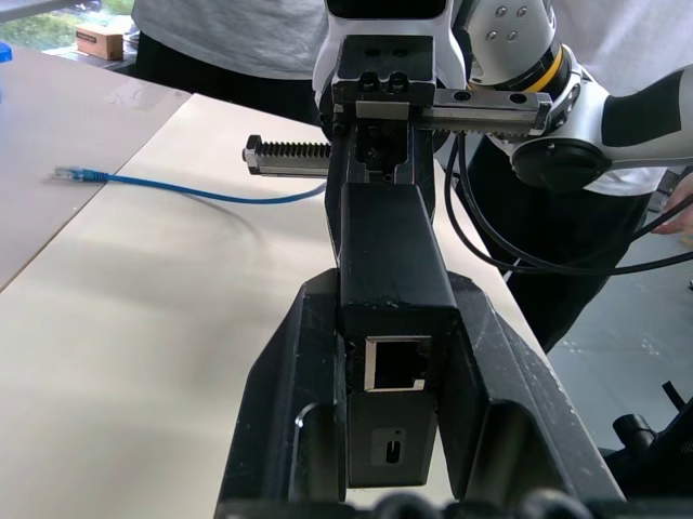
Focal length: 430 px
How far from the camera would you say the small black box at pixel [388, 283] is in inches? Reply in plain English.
By my estimate, the small black box at pixel [388, 283] is 2.7 inches from the camera.
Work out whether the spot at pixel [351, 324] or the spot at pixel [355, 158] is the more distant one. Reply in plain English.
Of the spot at pixel [351, 324] and the spot at pixel [355, 158], the one sitting further away is the spot at pixel [355, 158].
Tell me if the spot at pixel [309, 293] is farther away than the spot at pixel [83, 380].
no
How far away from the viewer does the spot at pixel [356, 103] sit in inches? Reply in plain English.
The camera depth at the spot at pixel [356, 103] is 5.4 inches.
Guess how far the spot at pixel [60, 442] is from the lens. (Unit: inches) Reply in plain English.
The picture puts the spot at pixel [60, 442] at a depth of 7.7 inches.
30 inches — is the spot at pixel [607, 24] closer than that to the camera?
yes
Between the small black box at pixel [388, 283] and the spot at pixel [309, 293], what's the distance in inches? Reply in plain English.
Measured point to point, the small black box at pixel [388, 283] and the spot at pixel [309, 293] are 0.6 inches apart.
